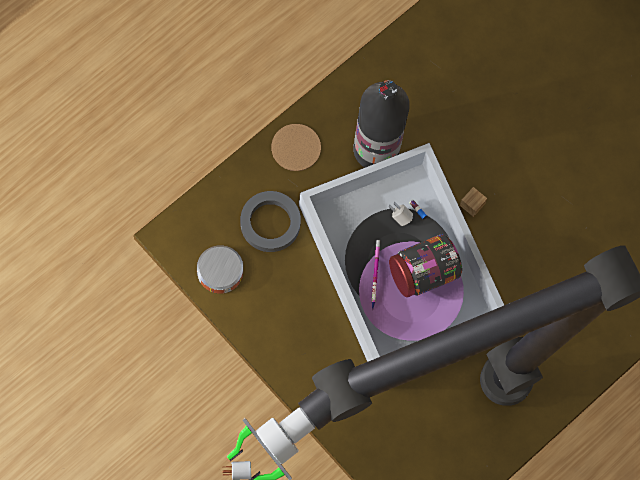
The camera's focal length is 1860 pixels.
Q: Can you tell me which is farther away, the can seen at [220, 269] or point [214, 392]? Answer in a sentence.
A: Given the can seen at [220, 269] and point [214, 392], the farther one from the lens is point [214, 392].
Q: distance camera point [139, 390]
Answer in a sentence.
A: Point [139, 390] lies at roughly 13 ft from the camera.
Q: Depth to the bottle seen at [380, 123], please. Answer in a sentence.
A: The scene depth at the bottle seen at [380, 123] is 11 ft.
Q: How far is the bottle seen at [380, 123] away from the block seen at [473, 201]? Answer in a sentence.
A: The distance from the bottle seen at [380, 123] to the block seen at [473, 201] is 1 ft.
Q: How far apart, point to point, are point [265, 465] and the can seen at [220, 269]? Answer in a sentence.
A: Between point [265, 465] and the can seen at [220, 269], the distance is 2 ft.
